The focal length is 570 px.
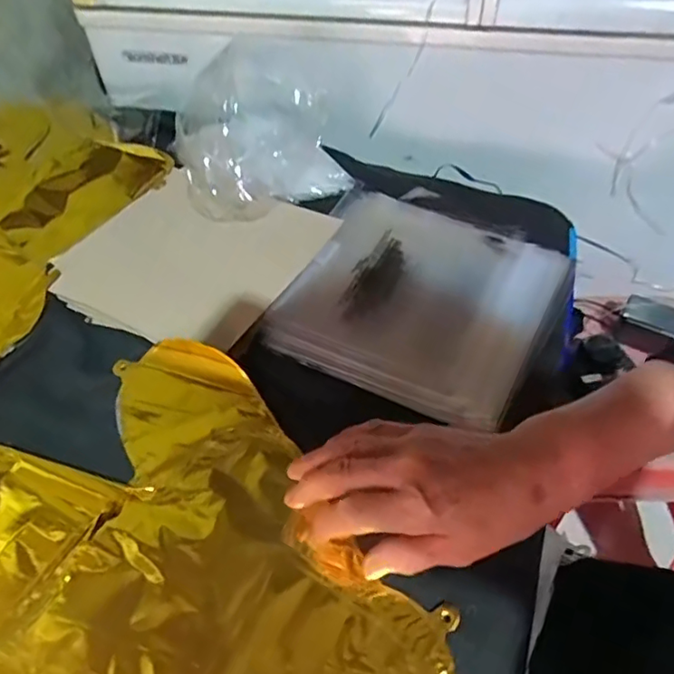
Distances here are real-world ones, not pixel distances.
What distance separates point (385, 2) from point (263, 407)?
0.51 metres

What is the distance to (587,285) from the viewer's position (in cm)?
91.3

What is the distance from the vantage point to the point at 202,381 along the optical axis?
1.522 feet

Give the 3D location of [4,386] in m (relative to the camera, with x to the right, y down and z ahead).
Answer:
(-0.276, 0.041, 0.472)

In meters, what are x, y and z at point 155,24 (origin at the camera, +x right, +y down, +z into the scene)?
(-0.235, -0.403, 0.738)

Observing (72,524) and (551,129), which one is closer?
(72,524)

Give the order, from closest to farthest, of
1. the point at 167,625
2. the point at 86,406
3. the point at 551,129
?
the point at 167,625, the point at 86,406, the point at 551,129

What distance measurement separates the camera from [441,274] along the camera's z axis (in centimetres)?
54.1

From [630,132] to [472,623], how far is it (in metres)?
0.64

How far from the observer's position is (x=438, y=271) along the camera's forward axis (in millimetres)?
541

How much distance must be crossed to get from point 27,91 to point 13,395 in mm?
556

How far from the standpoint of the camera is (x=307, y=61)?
2.382ft

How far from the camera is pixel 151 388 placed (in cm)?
46.8

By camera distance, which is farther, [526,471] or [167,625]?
[167,625]

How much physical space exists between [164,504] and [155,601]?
0.07m

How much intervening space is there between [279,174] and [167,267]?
148 mm

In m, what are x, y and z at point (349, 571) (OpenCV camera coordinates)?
(0.008, 0.157, 0.383)

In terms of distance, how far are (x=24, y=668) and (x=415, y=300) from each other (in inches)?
15.55

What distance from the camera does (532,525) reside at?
0.34 metres

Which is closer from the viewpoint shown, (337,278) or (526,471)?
(526,471)

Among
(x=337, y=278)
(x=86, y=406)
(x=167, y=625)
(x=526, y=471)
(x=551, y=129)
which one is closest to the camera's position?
(x=526, y=471)

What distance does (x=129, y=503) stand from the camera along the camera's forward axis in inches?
16.74

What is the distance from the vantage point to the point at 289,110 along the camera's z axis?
2.155ft
